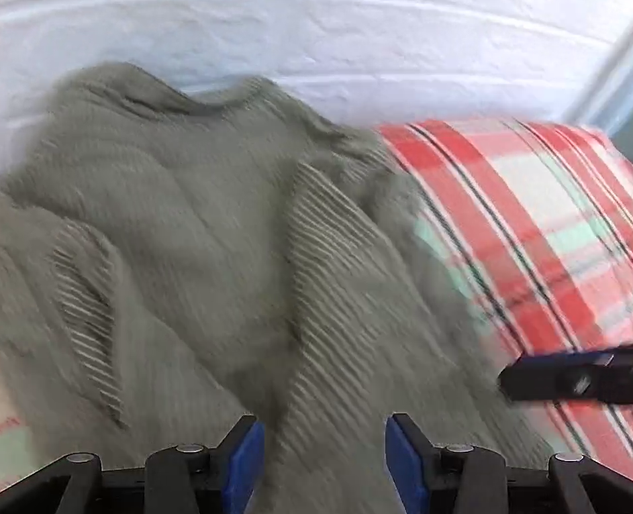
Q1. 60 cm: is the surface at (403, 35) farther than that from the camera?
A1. no

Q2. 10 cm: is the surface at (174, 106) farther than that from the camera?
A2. yes

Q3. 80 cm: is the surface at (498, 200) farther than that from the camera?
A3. no

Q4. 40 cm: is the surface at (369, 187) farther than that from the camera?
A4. no

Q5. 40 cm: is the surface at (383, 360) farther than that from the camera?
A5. no

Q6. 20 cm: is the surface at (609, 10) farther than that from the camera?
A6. yes

